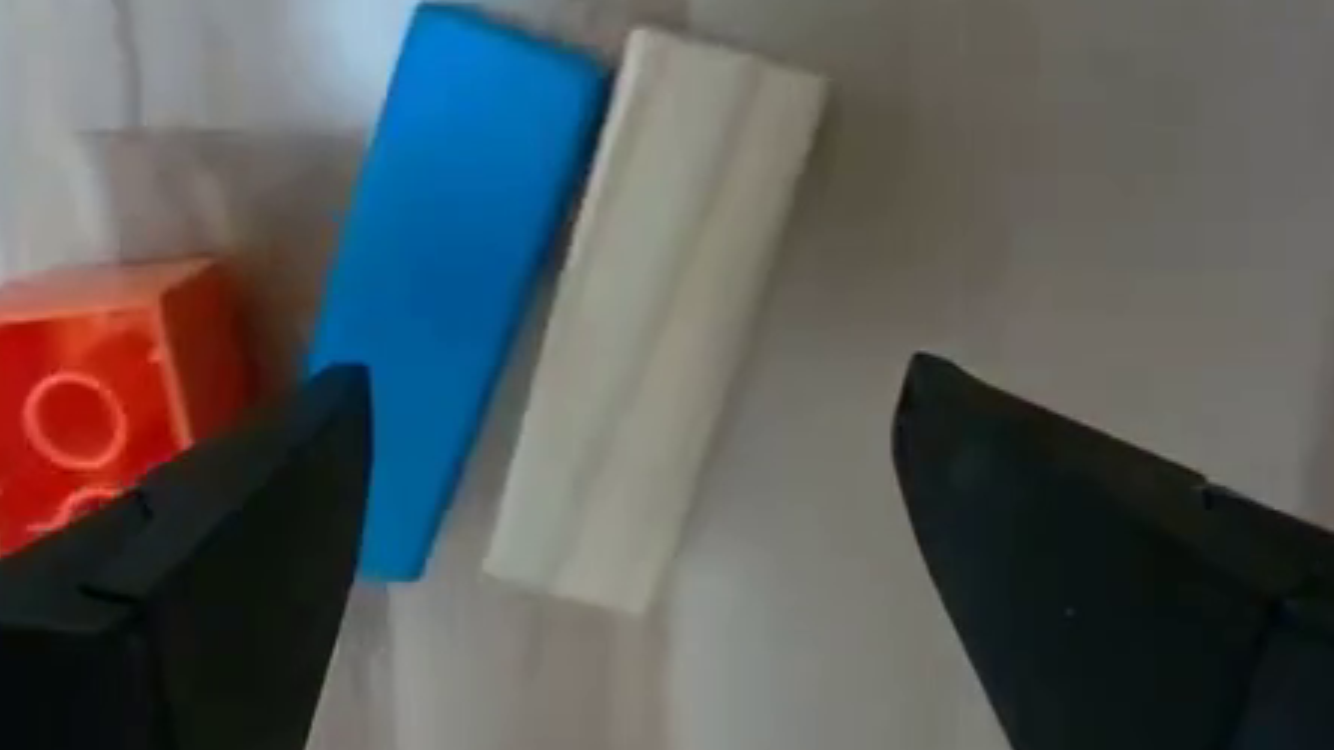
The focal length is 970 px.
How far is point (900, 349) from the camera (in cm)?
13.9
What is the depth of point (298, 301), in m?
0.144
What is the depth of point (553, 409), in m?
0.139
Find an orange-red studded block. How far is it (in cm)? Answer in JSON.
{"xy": [94, 358], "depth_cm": 12.3}
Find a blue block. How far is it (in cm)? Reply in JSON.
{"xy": [493, 100], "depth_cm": 12.0}
